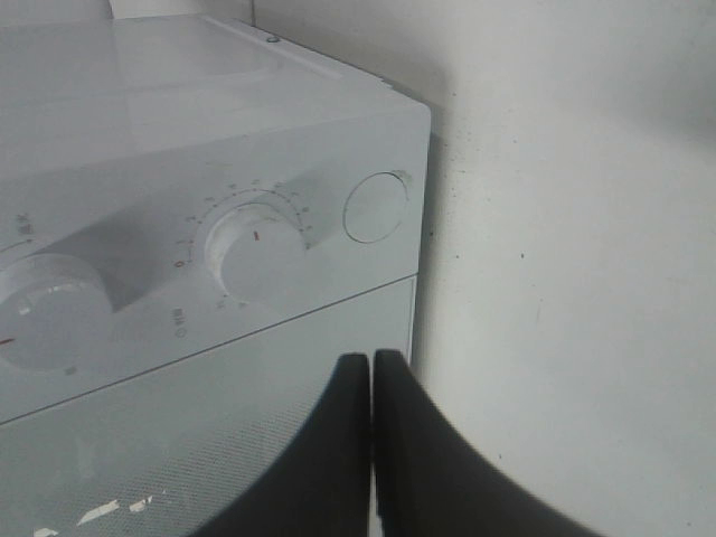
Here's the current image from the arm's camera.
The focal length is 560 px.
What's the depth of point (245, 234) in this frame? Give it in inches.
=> 8.1
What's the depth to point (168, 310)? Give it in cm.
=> 22.0
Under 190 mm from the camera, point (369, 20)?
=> No
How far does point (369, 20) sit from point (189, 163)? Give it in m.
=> 0.148
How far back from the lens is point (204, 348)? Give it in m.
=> 0.238
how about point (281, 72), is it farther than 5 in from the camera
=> Yes
